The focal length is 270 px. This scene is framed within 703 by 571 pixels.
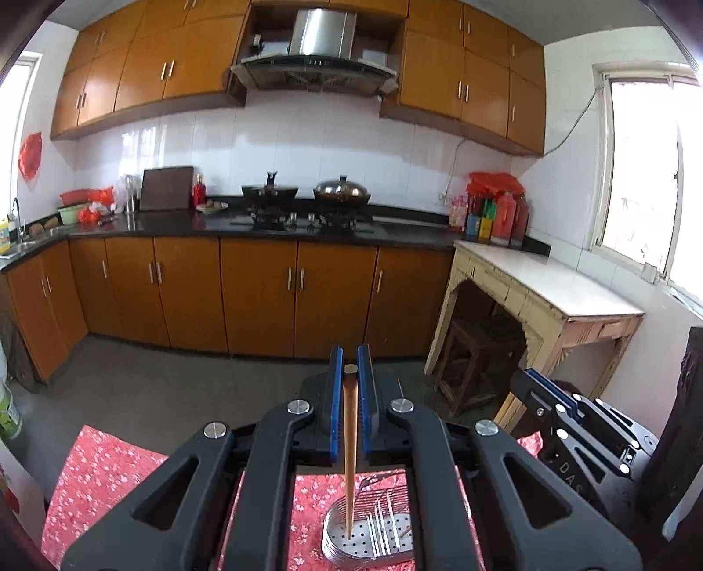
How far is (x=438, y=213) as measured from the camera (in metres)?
1.79

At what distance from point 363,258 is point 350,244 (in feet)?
0.30

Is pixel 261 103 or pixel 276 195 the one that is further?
pixel 261 103

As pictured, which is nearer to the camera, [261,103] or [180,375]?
[180,375]

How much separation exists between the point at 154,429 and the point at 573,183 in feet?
8.43

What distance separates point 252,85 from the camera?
1207 millimetres

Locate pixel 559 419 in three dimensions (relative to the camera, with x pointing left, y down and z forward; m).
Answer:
(-0.102, 0.066, 0.091)

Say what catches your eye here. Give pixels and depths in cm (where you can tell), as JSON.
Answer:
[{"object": "red flowered tablecloth", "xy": [101, 479]}, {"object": "metal wire utensil basket", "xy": [366, 534]}, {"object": "wooden chopstick", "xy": [349, 457]}, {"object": "pale side table", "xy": [544, 286], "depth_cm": 76.6}]

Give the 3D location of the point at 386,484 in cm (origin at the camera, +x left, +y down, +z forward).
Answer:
(-5.4, 29.9, 32.5)

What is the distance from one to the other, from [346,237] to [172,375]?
1.16 metres

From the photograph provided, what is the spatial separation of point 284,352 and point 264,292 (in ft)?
1.22

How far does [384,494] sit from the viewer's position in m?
0.30

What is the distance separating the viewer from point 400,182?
1.68m

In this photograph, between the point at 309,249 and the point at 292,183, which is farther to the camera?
the point at 292,183

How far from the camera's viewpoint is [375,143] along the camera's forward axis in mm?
1559

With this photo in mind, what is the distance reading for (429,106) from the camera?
117.5cm

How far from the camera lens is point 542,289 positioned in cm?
72.2

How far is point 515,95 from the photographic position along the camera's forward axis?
117.1cm
